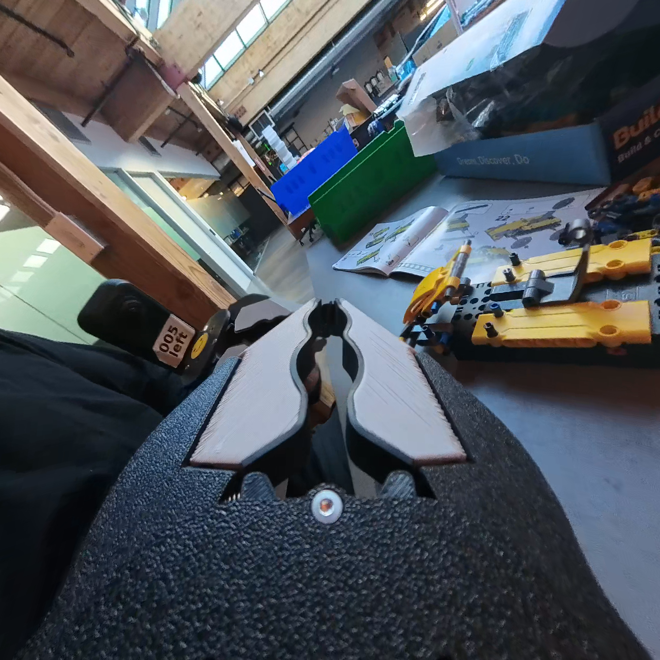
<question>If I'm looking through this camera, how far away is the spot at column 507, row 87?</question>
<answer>28.8 cm</answer>
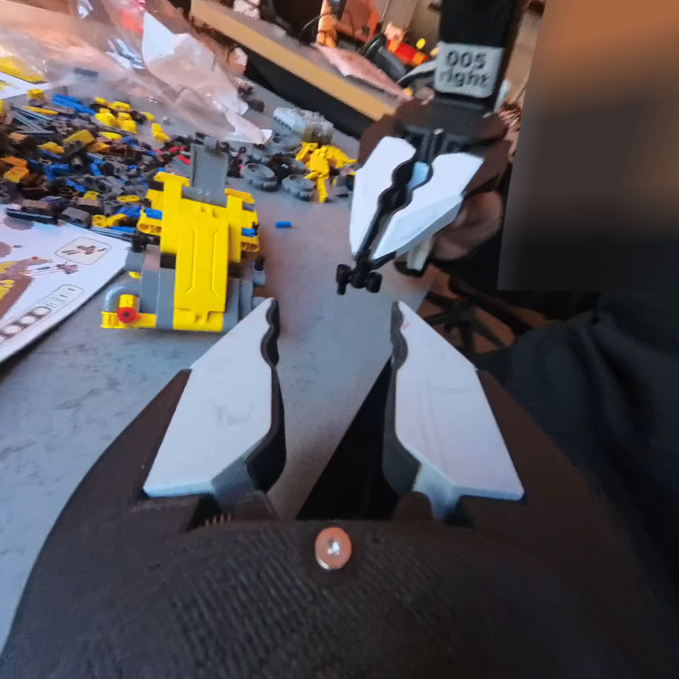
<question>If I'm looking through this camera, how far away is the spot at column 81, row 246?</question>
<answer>19.3 cm</answer>
